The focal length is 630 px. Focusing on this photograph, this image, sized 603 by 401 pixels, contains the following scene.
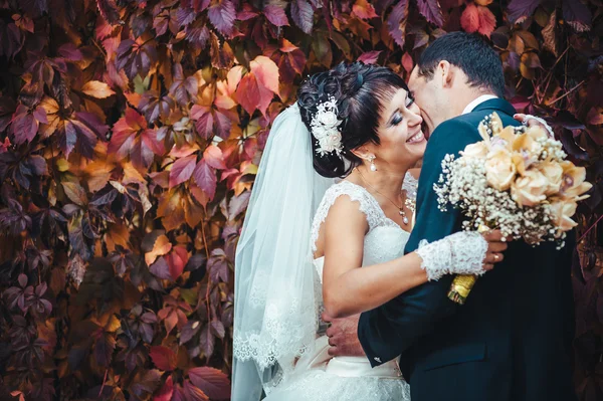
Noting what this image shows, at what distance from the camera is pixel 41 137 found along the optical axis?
2.86 metres

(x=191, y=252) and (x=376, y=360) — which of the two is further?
(x=191, y=252)

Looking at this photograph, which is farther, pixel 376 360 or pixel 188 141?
pixel 188 141

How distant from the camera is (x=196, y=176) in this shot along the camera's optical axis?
2715 mm

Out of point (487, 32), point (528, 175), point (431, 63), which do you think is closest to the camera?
point (528, 175)

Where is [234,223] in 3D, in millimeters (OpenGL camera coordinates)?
(-297, -103, -2809)

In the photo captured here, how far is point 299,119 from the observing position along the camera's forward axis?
7.82 feet

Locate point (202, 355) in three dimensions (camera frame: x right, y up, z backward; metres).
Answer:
(-0.46, -0.71, -2.92)

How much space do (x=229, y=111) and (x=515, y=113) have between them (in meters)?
1.27

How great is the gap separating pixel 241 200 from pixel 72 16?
1141mm

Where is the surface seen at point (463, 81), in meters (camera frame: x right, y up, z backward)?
(0.53, 0.39, -2.07)

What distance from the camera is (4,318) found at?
297cm

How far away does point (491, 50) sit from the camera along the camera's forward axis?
2119 mm

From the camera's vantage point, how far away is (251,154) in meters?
2.77

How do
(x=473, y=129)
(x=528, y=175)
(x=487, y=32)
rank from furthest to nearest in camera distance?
(x=487, y=32), (x=473, y=129), (x=528, y=175)

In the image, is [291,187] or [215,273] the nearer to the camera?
[291,187]

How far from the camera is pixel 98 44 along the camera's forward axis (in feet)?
9.73

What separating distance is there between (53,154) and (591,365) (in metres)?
2.59

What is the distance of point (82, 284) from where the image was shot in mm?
2955

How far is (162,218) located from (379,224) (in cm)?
114

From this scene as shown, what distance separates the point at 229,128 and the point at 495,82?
3.80ft

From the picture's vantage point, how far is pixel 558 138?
102 inches

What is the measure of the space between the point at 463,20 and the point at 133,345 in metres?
2.06
